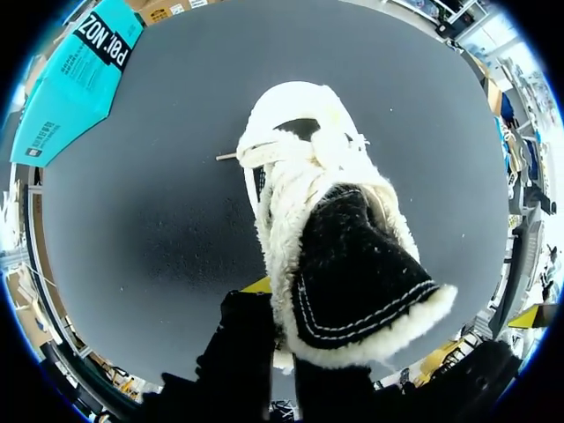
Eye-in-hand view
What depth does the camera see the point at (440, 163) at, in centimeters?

17.7 cm

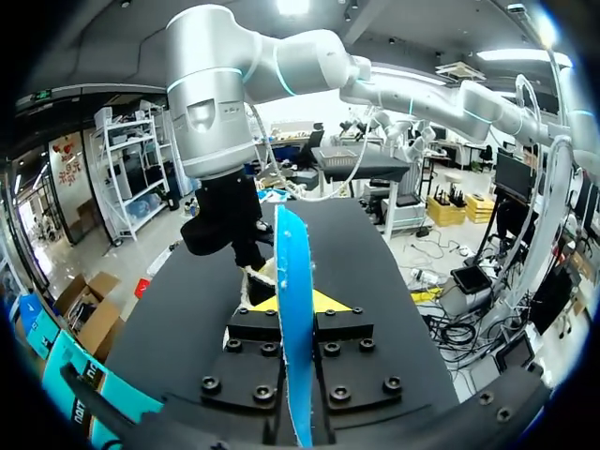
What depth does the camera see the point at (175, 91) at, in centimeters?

15.2 cm

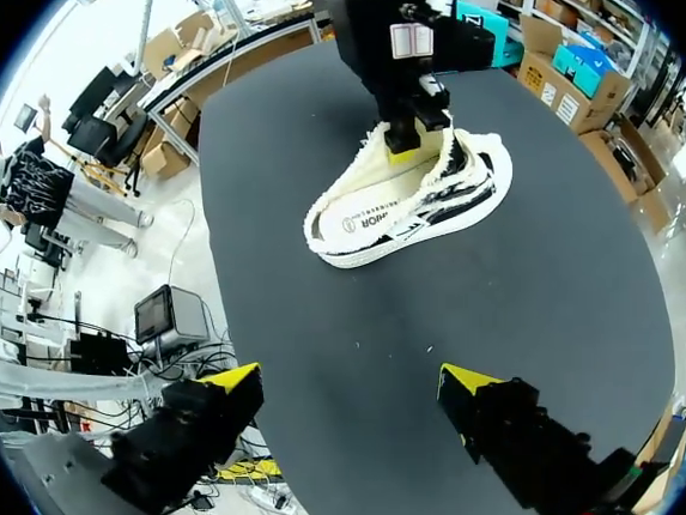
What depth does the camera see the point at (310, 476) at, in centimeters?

20.6 cm

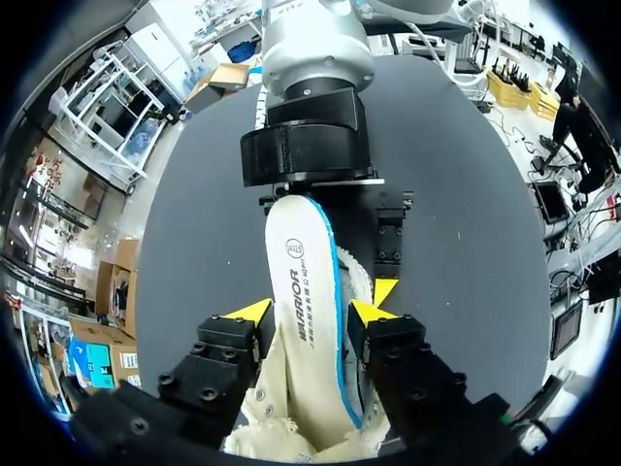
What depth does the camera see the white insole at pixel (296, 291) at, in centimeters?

12.4 cm

